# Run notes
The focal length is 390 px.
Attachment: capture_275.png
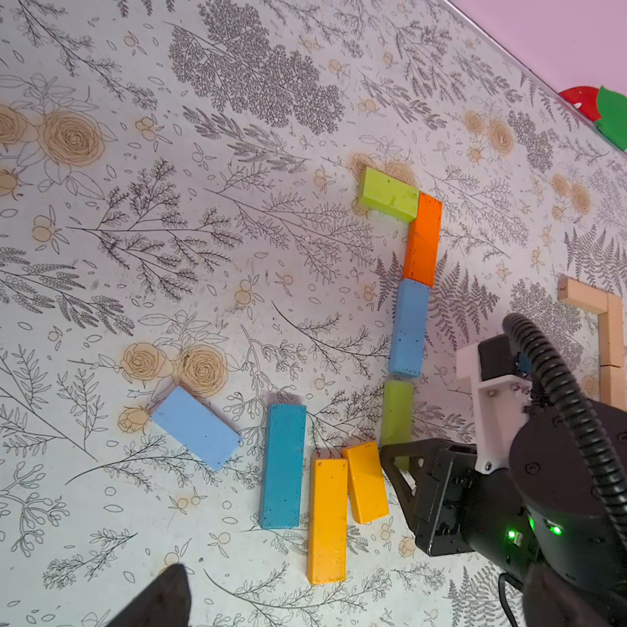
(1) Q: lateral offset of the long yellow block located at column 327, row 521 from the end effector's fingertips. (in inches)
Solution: 1 to the left
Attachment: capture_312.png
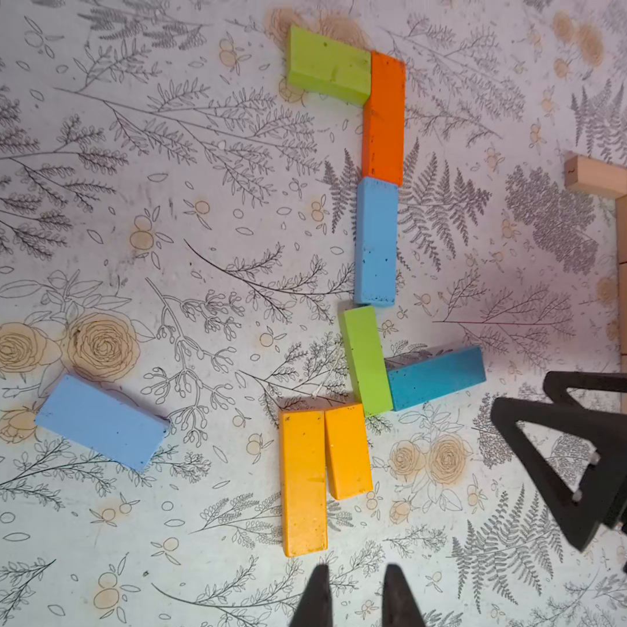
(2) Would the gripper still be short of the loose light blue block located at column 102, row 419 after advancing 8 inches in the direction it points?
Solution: No.
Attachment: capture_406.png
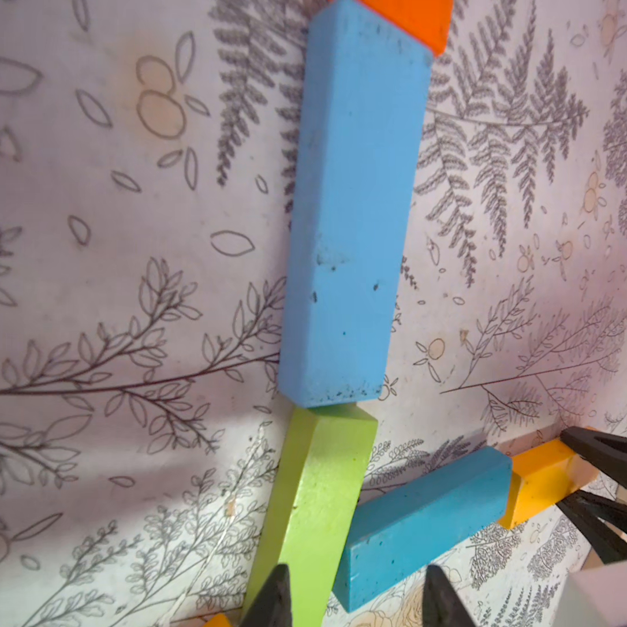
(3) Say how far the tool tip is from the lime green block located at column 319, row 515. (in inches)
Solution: 1
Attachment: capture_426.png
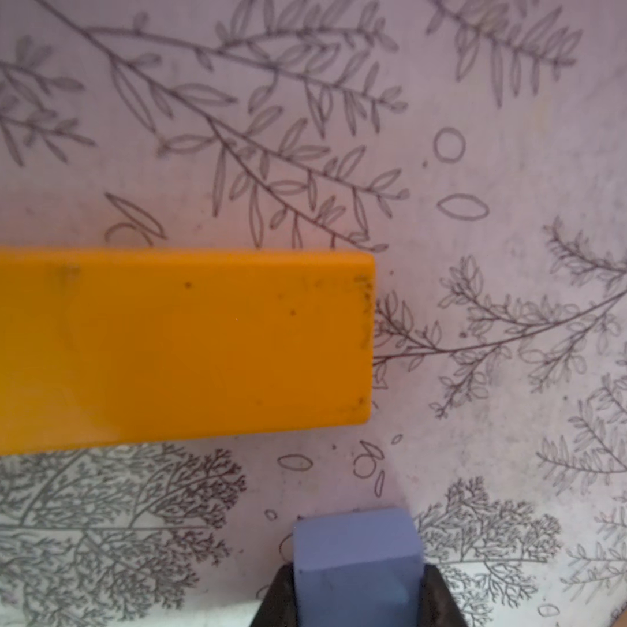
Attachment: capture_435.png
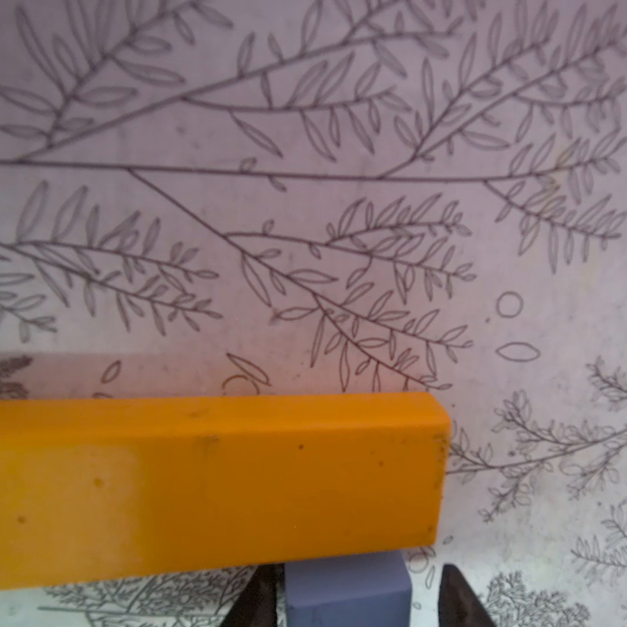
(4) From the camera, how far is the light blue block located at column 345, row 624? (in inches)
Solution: 3
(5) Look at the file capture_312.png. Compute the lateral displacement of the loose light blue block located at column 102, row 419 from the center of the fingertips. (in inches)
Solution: 6 to the left
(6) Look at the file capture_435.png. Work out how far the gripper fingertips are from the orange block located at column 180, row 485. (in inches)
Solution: 2
